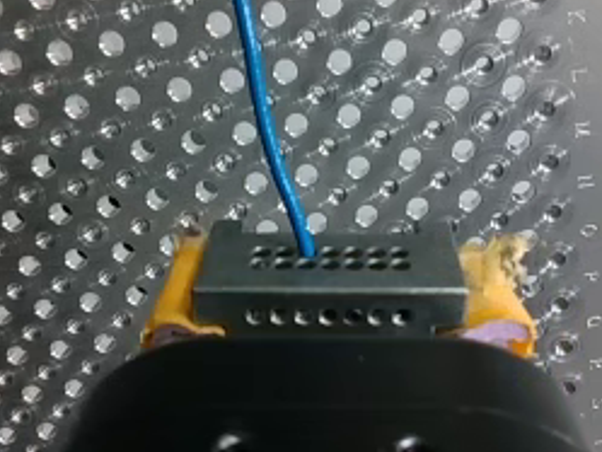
<question>Estimate the camera's range to the spot at x=424, y=196. Report lengths in centimeters. Reply in plain English.</question>
<answer>The image puts the spot at x=424, y=196 at a depth of 27.8 cm.</answer>
<question>Guess how far the spot at x=409, y=56 is from the lens. Report lengths in centimeters. Reply in plain English.</question>
<answer>Seen from the camera, the spot at x=409, y=56 lies at a depth of 25.8 cm.</answer>
<question>distance camera the spot at x=545, y=143
Report lengths in centimeters. Reply in plain English.</question>
<answer>The spot at x=545, y=143 appears at a camera distance of 26.6 cm.</answer>
